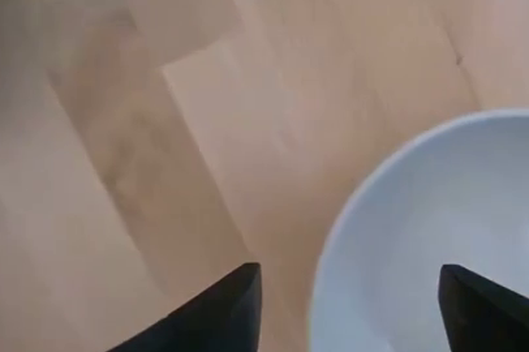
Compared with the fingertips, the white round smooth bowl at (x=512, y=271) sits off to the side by 10.7 cm to the right.
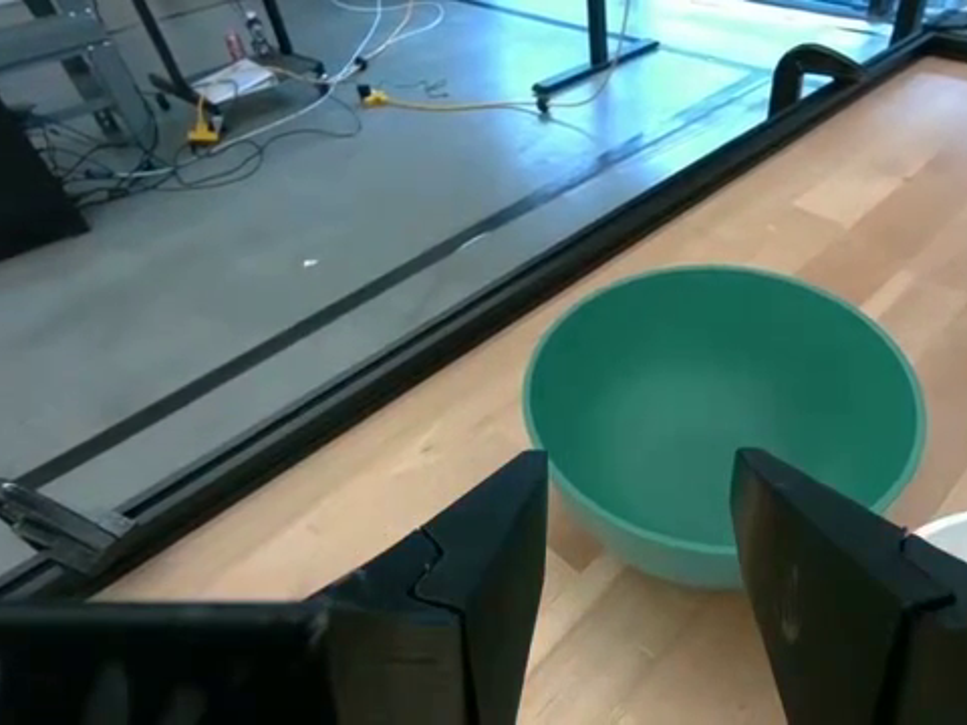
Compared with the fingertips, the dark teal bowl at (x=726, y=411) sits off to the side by 5.8 cm to the right.
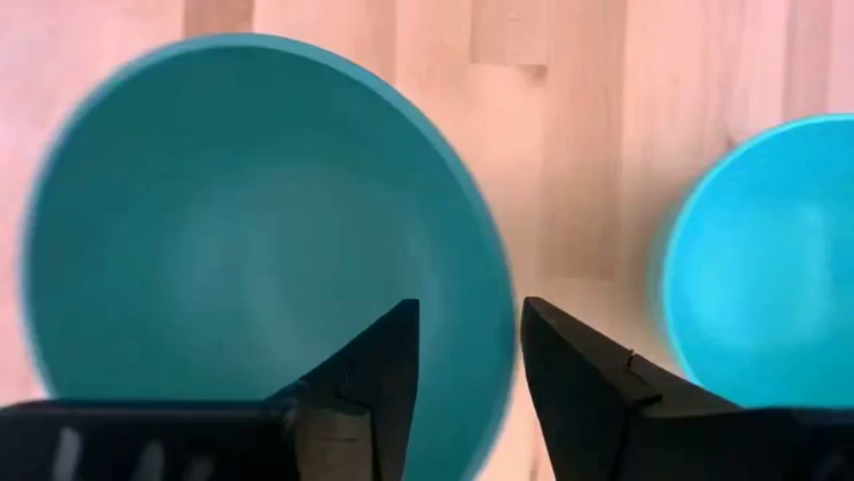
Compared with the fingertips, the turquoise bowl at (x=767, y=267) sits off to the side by 19.1 cm to the right.
